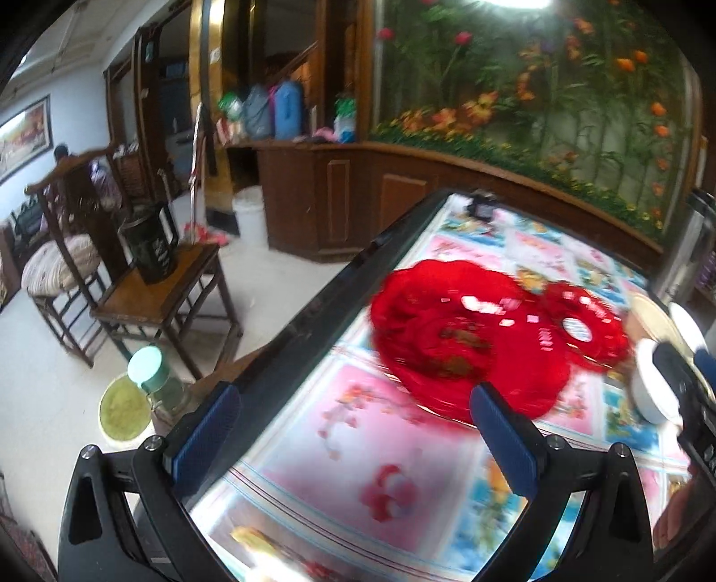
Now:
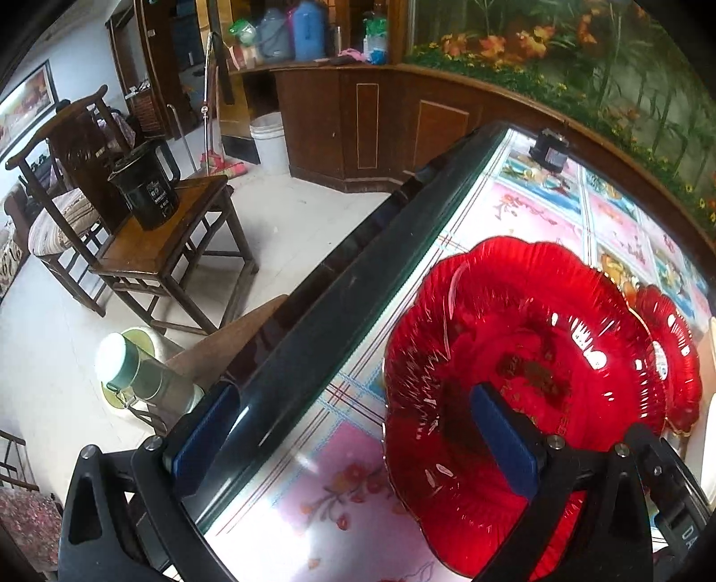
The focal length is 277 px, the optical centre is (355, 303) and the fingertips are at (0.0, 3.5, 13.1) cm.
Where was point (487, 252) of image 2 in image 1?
[421, 269]
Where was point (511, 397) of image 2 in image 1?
[449, 349]
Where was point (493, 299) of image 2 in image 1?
[429, 298]
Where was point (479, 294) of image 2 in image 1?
[419, 295]
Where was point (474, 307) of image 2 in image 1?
[414, 305]
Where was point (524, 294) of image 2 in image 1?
[448, 295]
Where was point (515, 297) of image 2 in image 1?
[444, 296]
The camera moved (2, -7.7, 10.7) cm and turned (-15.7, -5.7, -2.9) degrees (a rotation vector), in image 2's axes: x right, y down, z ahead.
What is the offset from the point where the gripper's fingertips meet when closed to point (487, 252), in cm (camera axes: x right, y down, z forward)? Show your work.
Same point in image 1: (421, 269)
Lens distortion: small
Without the rotation = (421, 269) rotated by (15.7, 5.7, 2.9) degrees = (461, 189)
Shift in y = 189 - 252 = -63 px
Pixels from centre = 189 - 303 = -114 px
Depth = (focal length * move down - pixels from centre * move ahead) / shift = (277 * (-7.7) - (-114) * 10.7) / (-63) = (-2132.9 - (-1219.8)) / (-63) = -913.1 / (-63) = 14.5 cm
Right of the camera ≈ 7.7 cm
Down from the camera ≈ -2.9 cm
Offset = (right, down, depth) - fingertips = (7.7, -2.9, 14.5) - (0.0, 3.5, 13.1) = (7.7, -6.4, 1.4) cm
Would closing now pinch that exact spot? no
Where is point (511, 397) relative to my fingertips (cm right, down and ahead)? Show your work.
Same point in image 1: (449, 349)
Lens distortion: too large to triangulate
Depth ≈ 14.2 cm
Right of the camera ≈ 9.5 cm
Down from the camera ≈ 5.7 cm
Offset = (right, down, depth) - fingertips = (9.5, 5.7, 14.2) - (0.0, 3.5, 13.1) = (9.5, 2.2, 1.1) cm
Would closing now pinch that exact spot? no
